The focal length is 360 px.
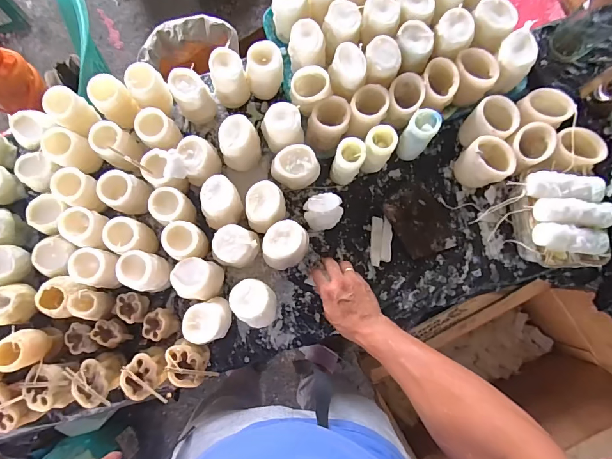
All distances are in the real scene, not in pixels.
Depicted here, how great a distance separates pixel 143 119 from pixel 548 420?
3.261 ft

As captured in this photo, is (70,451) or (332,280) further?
(70,451)

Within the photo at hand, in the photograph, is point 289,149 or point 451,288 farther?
point 451,288

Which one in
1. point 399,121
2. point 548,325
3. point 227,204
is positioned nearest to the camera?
point 227,204

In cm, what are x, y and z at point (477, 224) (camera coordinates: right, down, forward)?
(30.8, -1.0, 69.6)

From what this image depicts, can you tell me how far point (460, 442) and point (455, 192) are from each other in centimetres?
44.4

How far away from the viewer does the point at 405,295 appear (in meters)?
0.672

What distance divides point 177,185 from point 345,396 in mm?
488

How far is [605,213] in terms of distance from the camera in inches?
23.80

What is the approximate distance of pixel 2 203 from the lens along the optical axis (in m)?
0.623

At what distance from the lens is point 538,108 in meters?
0.671

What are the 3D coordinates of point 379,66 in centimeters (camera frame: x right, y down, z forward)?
(12.3, -28.1, 63.6)

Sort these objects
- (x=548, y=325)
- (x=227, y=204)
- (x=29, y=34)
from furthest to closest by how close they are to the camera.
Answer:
(x=29, y=34) > (x=548, y=325) > (x=227, y=204)

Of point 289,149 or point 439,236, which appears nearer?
point 289,149

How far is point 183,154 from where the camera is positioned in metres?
0.594

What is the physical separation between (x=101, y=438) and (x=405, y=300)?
0.999 metres

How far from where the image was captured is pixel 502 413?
375 millimetres

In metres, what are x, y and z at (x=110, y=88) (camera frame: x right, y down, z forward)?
(-0.338, -0.243, 0.584)

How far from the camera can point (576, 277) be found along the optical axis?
740 millimetres

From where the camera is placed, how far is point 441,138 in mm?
727

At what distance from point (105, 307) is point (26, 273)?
16.8 cm

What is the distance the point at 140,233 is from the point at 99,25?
1.415 metres

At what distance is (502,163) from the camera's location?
64.4 cm
